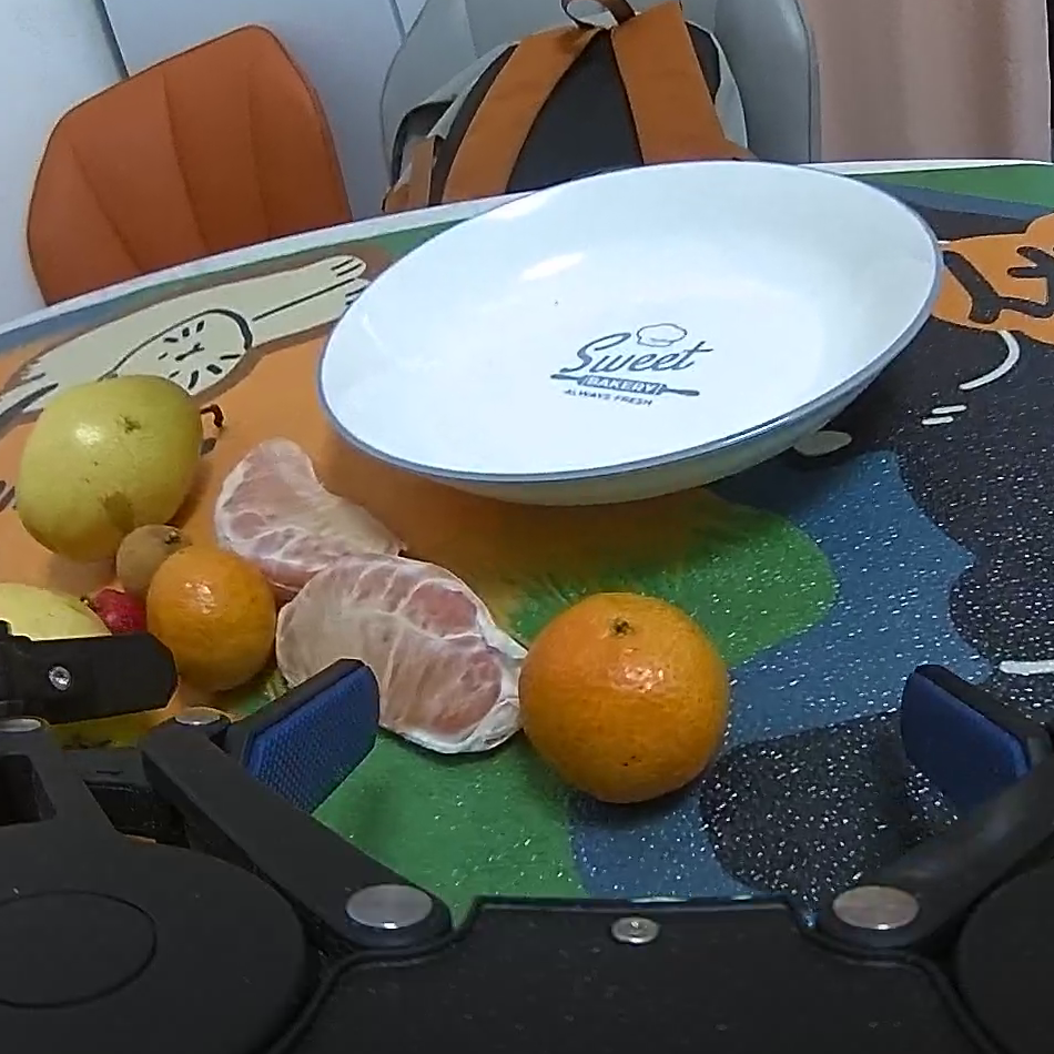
Question: Sweeping the small brown fruit located at (145, 545) farther from the small orange located at (620, 680): fingers go on which side of the small brown fruit located at (145, 545), right or left, in the camera view?
Answer: Right.

Question: After rotating this photo by 360 degrees, is the small orange located at (620, 680) to the left or right of the small brown fruit located at (145, 545)?
Answer: Right.

Question: Suppose the small brown fruit located at (145, 545) were placed in the small orange located at (620, 680)'s spot. Would it appear smaller in the camera image than it does now?
Answer: No.

